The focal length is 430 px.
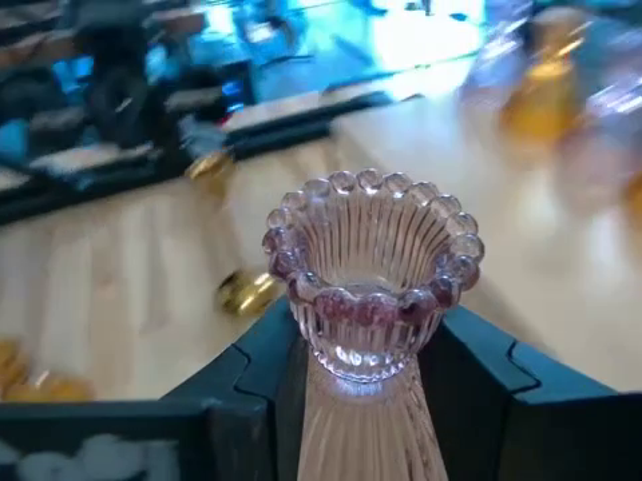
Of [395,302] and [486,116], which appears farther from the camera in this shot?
[486,116]

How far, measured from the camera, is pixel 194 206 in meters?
0.594

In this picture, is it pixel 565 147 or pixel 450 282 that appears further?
pixel 565 147

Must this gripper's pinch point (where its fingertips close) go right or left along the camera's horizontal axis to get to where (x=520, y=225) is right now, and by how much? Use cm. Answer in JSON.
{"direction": "right", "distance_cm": 12.1}

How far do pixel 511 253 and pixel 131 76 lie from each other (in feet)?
1.157

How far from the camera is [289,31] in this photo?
3410 millimetres

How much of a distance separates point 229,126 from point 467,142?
47.2cm

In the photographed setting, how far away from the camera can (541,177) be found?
12.76 inches

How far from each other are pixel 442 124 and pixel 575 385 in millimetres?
370

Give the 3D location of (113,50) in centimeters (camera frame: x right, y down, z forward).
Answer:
(-18.6, -17.1, 38.7)

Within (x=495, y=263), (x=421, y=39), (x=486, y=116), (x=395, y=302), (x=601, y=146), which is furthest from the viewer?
(x=421, y=39)

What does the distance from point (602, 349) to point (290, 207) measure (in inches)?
8.07

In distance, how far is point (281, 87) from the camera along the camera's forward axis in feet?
10.148

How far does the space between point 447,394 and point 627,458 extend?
0.137 ft

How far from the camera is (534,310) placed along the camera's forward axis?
0.233 metres

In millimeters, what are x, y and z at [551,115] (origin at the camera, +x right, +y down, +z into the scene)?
(193, -105, 357)

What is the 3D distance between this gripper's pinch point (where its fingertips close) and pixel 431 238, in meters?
0.035

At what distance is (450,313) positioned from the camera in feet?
0.282

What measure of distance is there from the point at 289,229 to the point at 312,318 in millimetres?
16

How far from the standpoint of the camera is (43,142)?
0.414 metres

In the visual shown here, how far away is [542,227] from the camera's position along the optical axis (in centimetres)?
28.2

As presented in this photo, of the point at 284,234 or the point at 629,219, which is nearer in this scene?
the point at 284,234

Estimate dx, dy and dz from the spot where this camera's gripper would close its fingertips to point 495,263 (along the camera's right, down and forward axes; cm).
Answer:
(9.4, -0.4, 15.3)

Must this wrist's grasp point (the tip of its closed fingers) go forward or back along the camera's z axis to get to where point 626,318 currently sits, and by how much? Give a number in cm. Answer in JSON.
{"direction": "forward", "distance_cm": 11.5}

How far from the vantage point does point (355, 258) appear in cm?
9.3

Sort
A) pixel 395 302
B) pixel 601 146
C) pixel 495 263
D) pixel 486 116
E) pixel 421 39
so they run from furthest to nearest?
1. pixel 421 39
2. pixel 486 116
3. pixel 601 146
4. pixel 495 263
5. pixel 395 302

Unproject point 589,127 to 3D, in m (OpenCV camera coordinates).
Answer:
(0.199, -0.084, 0.316)
